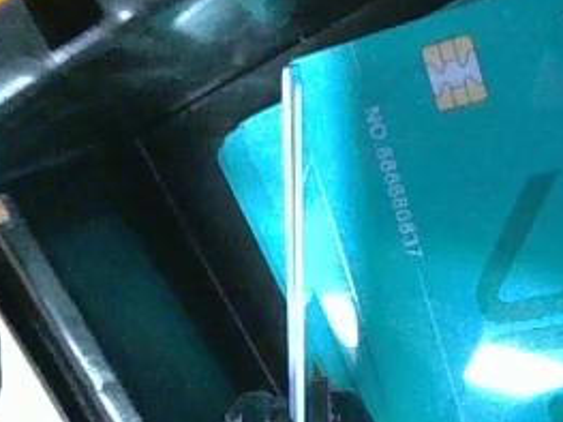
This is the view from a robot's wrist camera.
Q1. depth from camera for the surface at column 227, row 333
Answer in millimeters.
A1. 160 mm.

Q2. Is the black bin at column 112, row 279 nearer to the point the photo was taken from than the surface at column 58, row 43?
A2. Nope.

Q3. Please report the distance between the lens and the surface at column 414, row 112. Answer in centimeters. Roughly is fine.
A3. 14 cm.

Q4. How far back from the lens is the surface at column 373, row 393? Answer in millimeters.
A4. 153 mm.

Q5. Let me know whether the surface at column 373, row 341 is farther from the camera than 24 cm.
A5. Nope.

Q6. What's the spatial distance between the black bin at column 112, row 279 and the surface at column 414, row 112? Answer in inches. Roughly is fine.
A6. 2 in.

